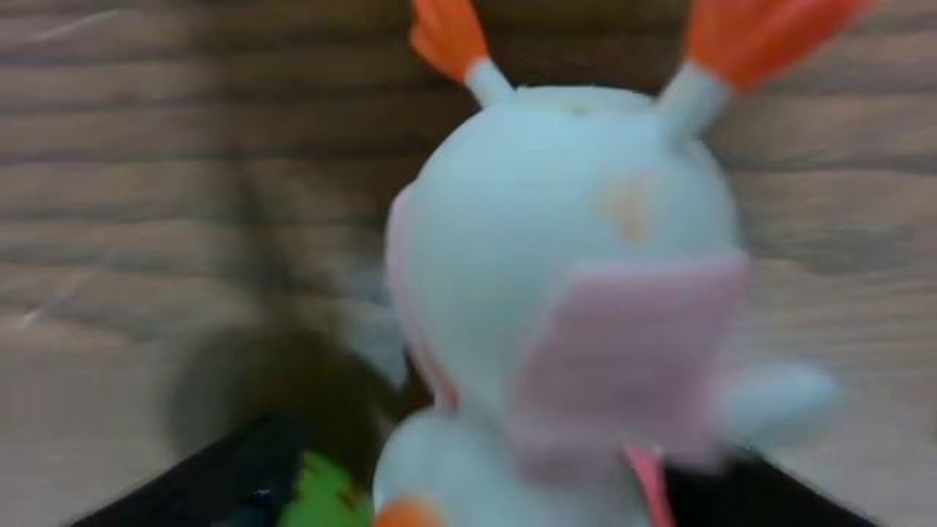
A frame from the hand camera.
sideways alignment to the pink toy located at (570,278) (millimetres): right: 12
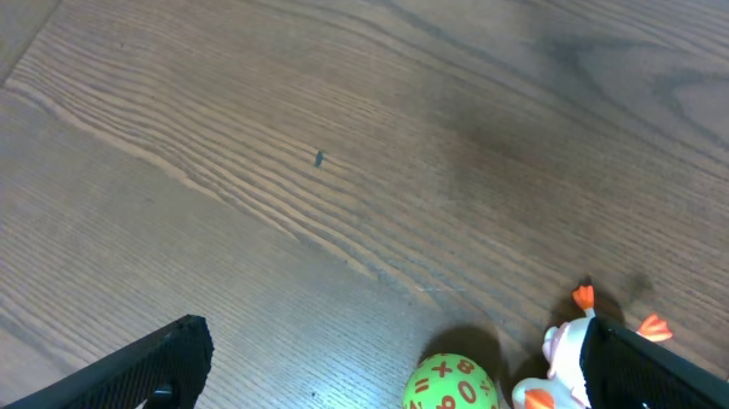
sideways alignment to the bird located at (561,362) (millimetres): right: 117
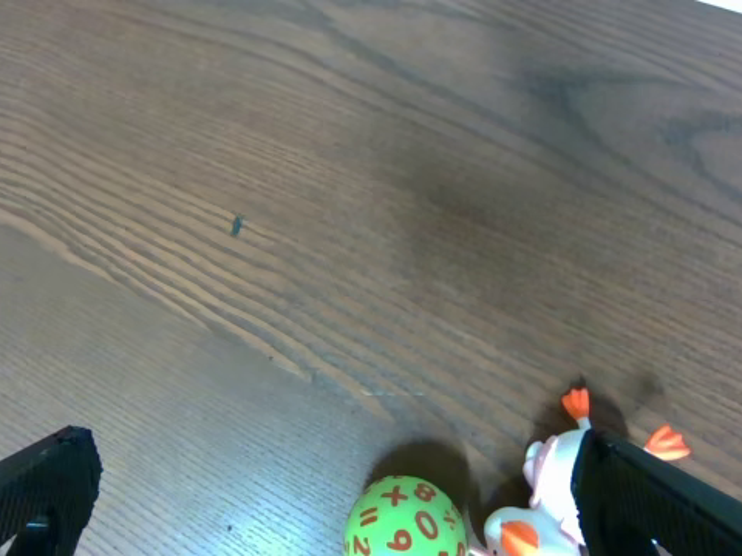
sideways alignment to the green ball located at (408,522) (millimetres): right: 42
